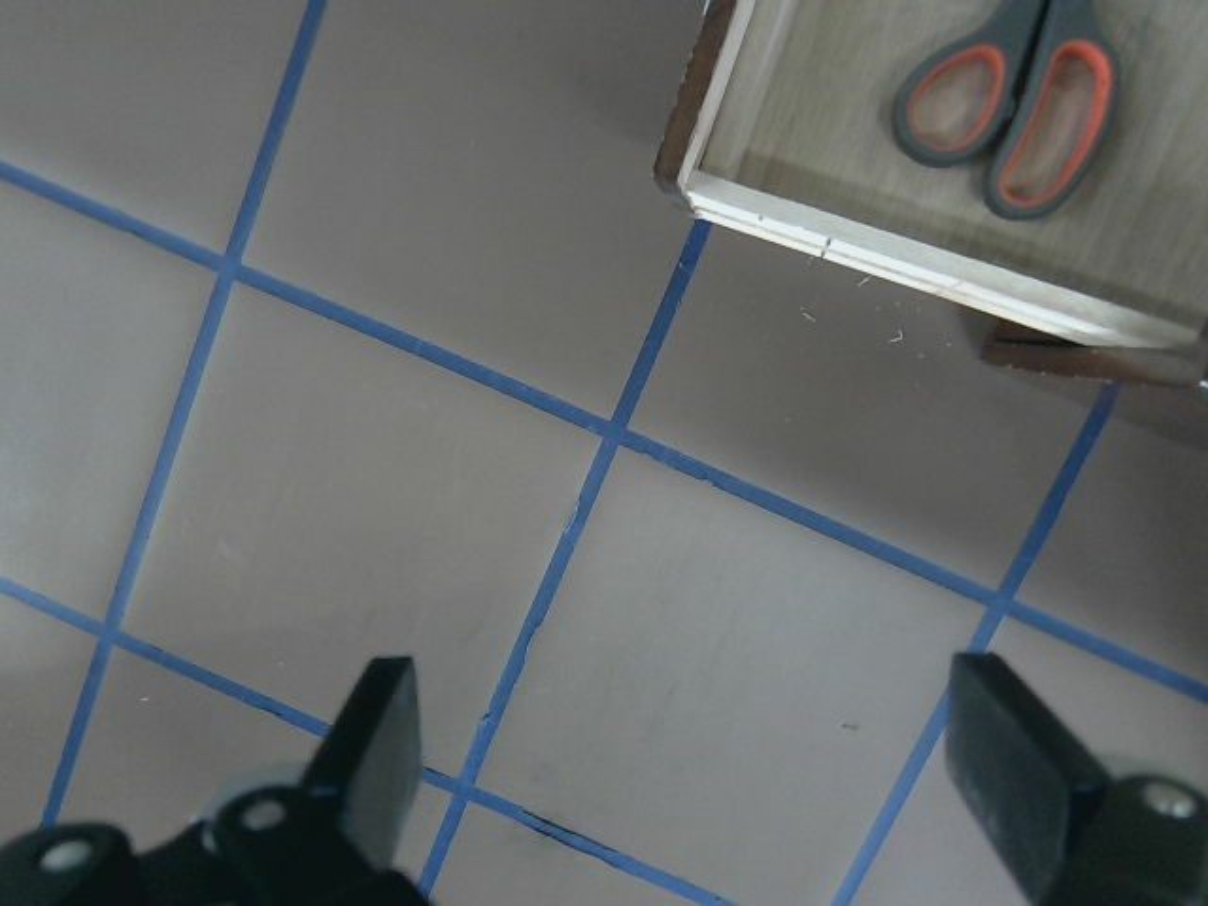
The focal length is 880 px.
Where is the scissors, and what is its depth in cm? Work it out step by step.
Position in the image: (1033, 74)
Edges: (951, 45), (1100, 144)
Size in the image = √((1100 - 951)² + (144 - 45)²) = 179 px
Physical size ≈ 6.5 cm
Distance from the camera = focal length × physical size / size in the image = 880 × 6.5 / 179 = 32.0 cm
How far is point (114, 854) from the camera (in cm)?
9.3
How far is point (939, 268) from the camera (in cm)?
32.2
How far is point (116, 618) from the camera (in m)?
0.537
